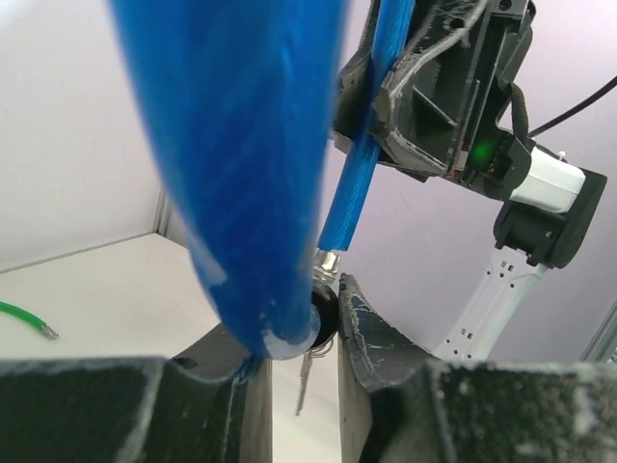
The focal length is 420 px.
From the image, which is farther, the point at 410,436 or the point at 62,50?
the point at 62,50

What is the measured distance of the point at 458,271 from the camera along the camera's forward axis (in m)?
0.860

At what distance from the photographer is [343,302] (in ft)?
0.367

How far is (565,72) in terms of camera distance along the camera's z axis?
0.730 meters

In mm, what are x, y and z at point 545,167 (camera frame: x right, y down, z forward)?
(239, -65, 414)

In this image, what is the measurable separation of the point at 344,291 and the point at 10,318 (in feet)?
2.324

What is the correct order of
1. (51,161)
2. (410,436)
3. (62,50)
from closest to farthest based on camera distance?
(410,436) < (62,50) < (51,161)

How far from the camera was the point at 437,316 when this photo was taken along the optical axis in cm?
89.6

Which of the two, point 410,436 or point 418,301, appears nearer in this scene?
point 410,436

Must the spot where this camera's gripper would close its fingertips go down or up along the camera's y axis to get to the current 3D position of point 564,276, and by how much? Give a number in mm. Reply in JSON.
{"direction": "down", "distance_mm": 69}

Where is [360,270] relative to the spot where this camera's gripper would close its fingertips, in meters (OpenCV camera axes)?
(0.117, 0.071, 0.793)

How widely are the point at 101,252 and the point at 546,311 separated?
3.073ft

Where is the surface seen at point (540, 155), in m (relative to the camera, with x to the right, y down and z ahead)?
(0.229, -0.075, 0.404)

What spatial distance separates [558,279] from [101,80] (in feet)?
3.181

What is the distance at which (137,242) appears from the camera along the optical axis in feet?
3.271

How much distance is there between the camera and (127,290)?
0.799 m

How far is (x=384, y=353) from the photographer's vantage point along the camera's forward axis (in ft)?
0.253

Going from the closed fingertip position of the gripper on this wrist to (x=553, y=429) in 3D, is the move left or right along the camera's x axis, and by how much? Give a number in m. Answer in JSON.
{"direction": "right", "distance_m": 0.018}

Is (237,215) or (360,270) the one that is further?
(360,270)

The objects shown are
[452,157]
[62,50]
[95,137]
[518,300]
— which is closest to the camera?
[452,157]

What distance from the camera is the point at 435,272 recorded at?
87.9 centimetres

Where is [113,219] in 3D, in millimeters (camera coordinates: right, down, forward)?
(-452, -28, 961)

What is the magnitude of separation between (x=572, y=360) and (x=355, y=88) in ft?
2.922

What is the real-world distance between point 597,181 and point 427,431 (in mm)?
547

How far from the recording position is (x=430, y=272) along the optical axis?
882 mm

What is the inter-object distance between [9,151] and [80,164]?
0.143 m

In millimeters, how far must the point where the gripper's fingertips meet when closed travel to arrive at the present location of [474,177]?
232
